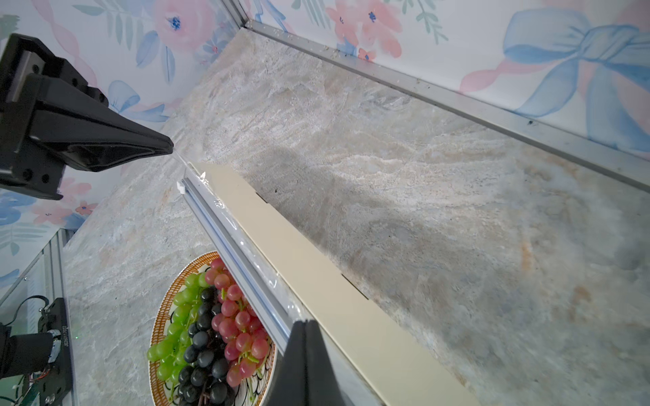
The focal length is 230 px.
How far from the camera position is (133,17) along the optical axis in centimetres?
50.7

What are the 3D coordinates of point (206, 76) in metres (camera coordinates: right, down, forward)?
(-0.262, -0.297, 0.572)

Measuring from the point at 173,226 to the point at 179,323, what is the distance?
187 millimetres

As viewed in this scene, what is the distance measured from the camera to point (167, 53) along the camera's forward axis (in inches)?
22.73

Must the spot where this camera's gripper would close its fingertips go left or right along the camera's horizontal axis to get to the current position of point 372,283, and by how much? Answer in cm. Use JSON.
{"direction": "right", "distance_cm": 7.2}

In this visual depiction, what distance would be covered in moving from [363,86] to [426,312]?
12.55 inches

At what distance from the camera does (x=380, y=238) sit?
0.287 metres

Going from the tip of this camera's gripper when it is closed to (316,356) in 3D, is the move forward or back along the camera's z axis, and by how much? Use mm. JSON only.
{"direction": "back", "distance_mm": 23}

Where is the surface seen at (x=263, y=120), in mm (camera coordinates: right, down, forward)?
(-91, -147, 435)

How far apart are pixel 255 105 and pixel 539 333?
0.503m

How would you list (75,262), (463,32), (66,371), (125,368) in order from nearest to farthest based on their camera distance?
(463,32) < (125,368) < (66,371) < (75,262)

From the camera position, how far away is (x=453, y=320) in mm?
229

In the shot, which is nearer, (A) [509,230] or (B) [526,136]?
(A) [509,230]

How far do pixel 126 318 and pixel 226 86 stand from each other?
1.559 ft

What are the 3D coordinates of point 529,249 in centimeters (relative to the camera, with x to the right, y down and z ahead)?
(22.2, 4.4, 23.1)

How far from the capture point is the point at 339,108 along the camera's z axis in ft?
1.234

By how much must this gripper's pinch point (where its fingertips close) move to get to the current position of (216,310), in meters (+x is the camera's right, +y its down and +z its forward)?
(-0.120, 0.077, 0.195)

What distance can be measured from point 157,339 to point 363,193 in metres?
0.343

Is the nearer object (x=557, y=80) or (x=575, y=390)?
(x=575, y=390)

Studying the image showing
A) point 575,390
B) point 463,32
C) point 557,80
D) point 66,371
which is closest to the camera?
point 575,390

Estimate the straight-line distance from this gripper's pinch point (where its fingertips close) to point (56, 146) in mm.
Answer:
212

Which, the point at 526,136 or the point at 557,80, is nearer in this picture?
the point at 557,80

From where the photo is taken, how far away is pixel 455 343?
0.223m

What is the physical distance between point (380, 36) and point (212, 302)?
433mm

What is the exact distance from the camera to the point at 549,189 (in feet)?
0.783

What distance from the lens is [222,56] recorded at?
22.59 inches

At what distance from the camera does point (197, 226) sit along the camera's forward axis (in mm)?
409
